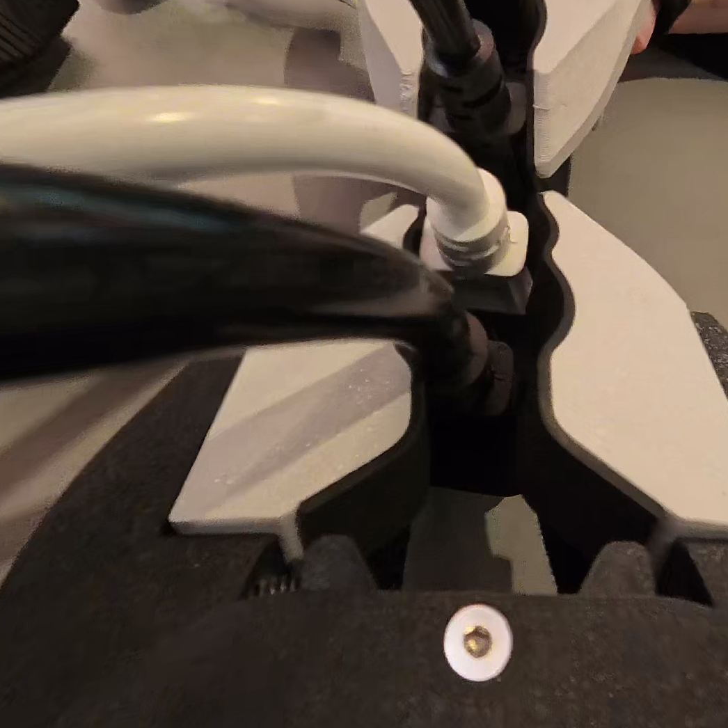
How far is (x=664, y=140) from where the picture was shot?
226mm

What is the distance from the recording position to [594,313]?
8.8cm

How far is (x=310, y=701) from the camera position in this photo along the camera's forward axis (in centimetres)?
5.4

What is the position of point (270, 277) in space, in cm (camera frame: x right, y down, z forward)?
(-0.7, -0.7, 4.7)

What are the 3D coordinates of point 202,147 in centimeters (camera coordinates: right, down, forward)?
(-1.4, -1.9, 5.1)

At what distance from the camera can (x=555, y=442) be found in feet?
0.235

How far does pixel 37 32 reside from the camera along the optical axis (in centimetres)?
15.8

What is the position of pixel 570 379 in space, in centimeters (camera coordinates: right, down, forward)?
(3.0, 0.2, 7.9)

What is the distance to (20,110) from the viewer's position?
0.048 meters

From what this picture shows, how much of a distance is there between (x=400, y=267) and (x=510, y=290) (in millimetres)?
55

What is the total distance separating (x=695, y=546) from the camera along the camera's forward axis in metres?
0.060

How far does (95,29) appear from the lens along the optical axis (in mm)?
185

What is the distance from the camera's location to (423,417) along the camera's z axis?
0.078 metres
